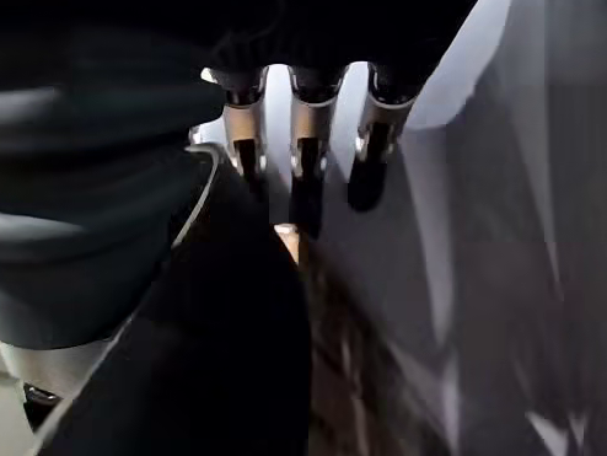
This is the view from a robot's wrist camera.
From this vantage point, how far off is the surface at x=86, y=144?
Its depth is about 52 mm.
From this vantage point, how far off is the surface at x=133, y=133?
Its depth is about 56 mm.
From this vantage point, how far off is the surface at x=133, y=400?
Its depth is about 65 mm.
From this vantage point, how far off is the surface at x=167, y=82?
Its depth is about 58 mm.
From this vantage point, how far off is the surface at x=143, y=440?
Its depth is about 66 mm.
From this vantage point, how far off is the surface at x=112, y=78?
Its depth is about 51 mm.
